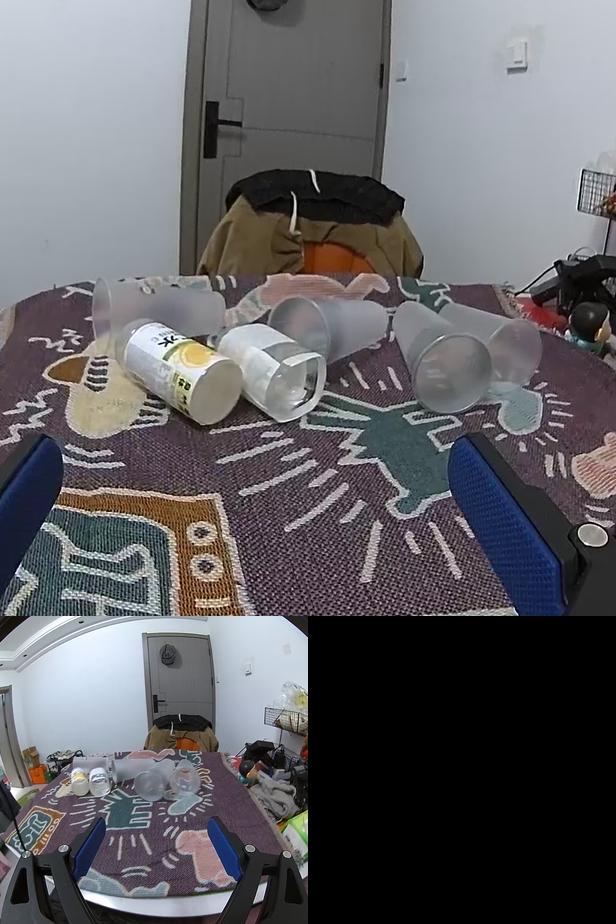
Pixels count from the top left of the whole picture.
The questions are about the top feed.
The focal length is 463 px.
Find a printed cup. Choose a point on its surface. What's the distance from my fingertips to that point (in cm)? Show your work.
Where the fingertips would meet: pixel (251, 421), depth: about 13.1 cm
Printed cup: pixel (183, 372), depth: about 38.8 cm
Ahead = object depth - fingertip depth = 38.8 - 13.1 = 25.7 cm
Right of the fingertips: about -5.8 cm
Down from the fingertips: about 2.7 cm
Straight-line distance = sqrt(ahead^2 + right^2 + down^2) = sqrt(25.7^2 + (-5.8)^2 + 2.7^2) = 26.5 cm
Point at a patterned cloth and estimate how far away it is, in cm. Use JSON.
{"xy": [250, 530], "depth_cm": 28.5}
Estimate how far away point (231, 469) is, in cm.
34.6
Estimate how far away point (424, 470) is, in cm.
35.1
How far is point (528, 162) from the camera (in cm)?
112.4
